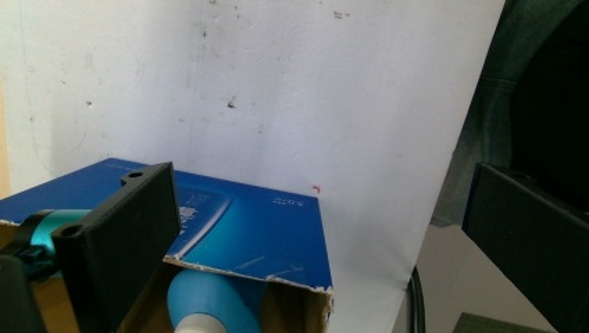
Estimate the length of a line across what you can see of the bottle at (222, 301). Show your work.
Physical size ≈ 6.5 cm
Edges: (167, 301), (260, 301)
Size in pixels = 260 - 167 = 93 px
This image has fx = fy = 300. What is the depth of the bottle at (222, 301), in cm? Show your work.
Distance from the camera = focal length · physical size / size in pixels = 300 · 6.5 / 93 = 21.0 cm
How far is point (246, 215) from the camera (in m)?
0.280
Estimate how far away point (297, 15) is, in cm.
30.4
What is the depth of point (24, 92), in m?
0.323
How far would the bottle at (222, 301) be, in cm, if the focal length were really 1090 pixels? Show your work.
Distance from the camera = focal length · physical size / size in pixels = 1090 · 6.5 / 93 = 76.2 cm
